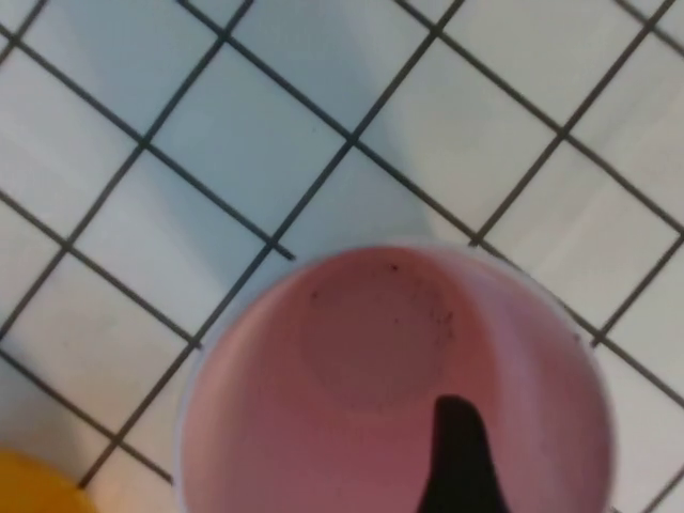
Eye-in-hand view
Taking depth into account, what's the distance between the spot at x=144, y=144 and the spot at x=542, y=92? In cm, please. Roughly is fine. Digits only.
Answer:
14
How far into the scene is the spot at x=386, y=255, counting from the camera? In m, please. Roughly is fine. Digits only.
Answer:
0.23
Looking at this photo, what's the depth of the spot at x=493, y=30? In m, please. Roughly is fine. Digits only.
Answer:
0.22
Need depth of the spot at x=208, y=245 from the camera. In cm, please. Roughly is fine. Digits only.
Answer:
24
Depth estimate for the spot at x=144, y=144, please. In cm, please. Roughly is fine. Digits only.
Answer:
23
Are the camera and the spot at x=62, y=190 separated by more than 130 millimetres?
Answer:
Yes
